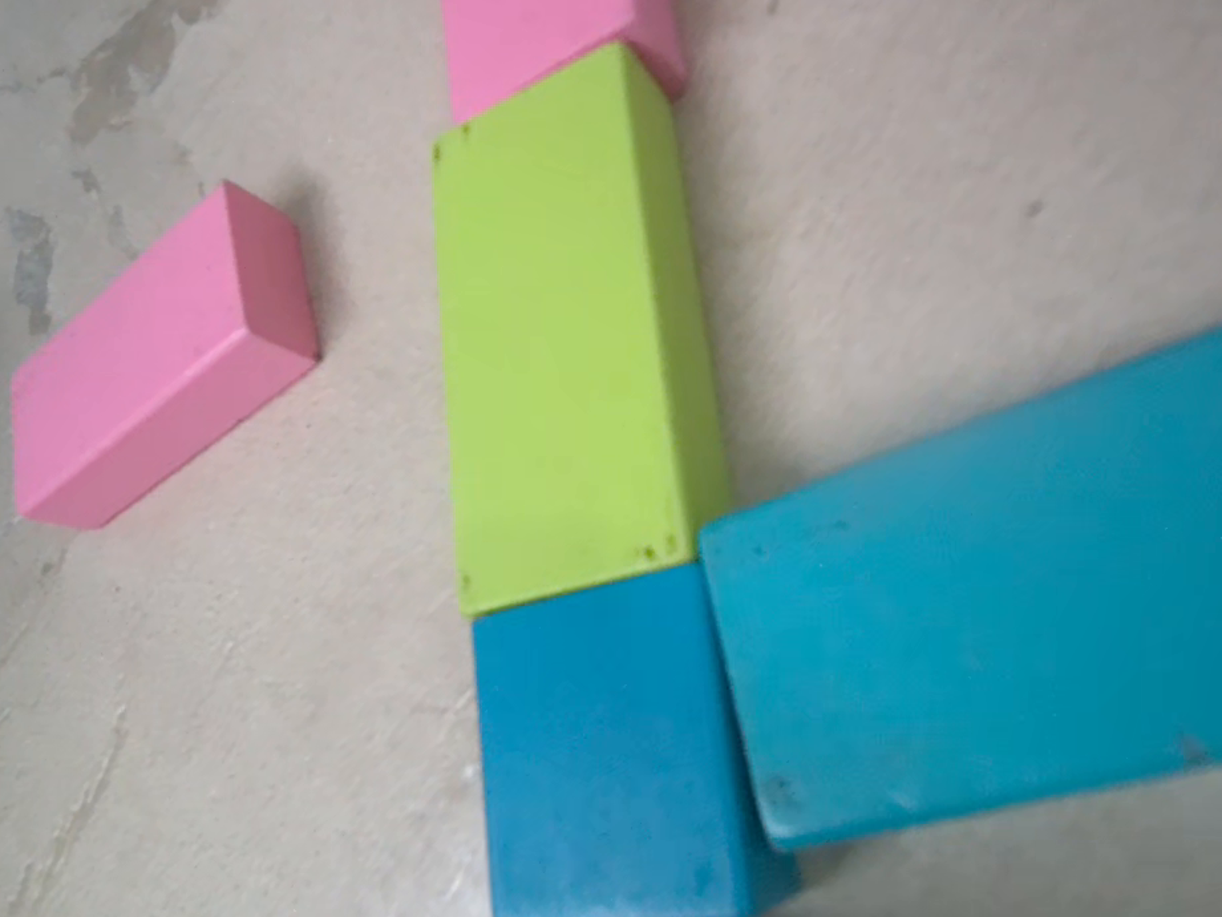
What's the grasp width for the outer pink block near (194, 336) (centimeters)? Round it. Just the number. Answer: 3
How long would the outer pink block near (194, 336) be if I held it up to a ruler (centimeters)? Round it. Just the number. Answer: 7
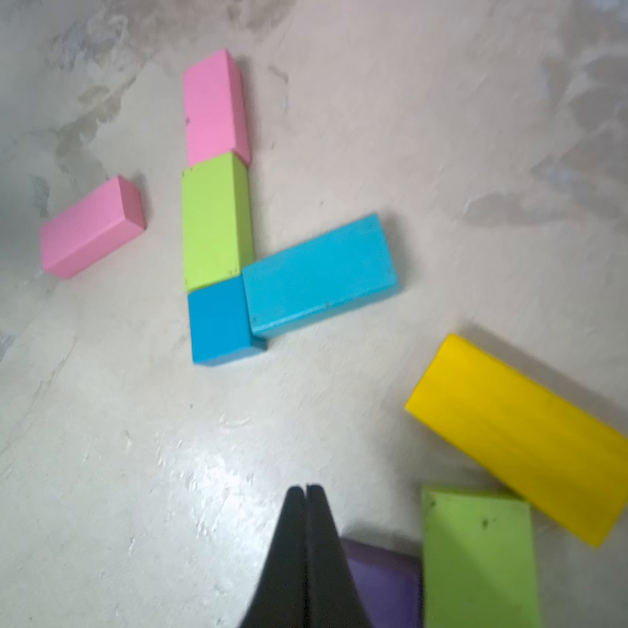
What's the grasp width for the long rectangular building block near (335, 273) (centimeters)? Round it. Just the number. Answer: 3
How long would the long rectangular building block near (335, 273) be if I held it up to a ruler (centimeters)? Round it. Just the number. Answer: 6
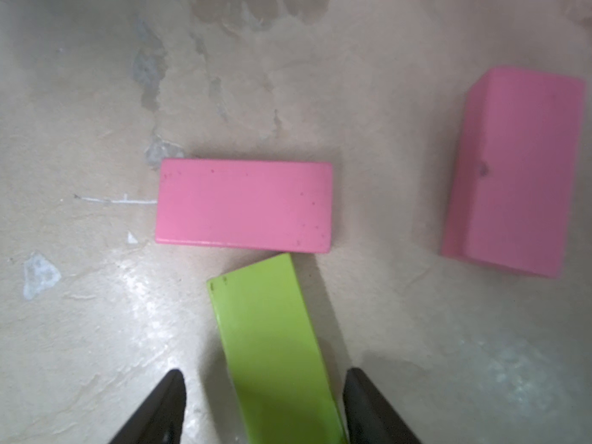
What's the grasp width for the pink rectangular block near (233, 204) (centimeters)? Round it. Just the number. Answer: 3
How long would the pink rectangular block near (233, 204) be if I held it up to a ruler (centimeters)? Round it. Just the number. Answer: 6
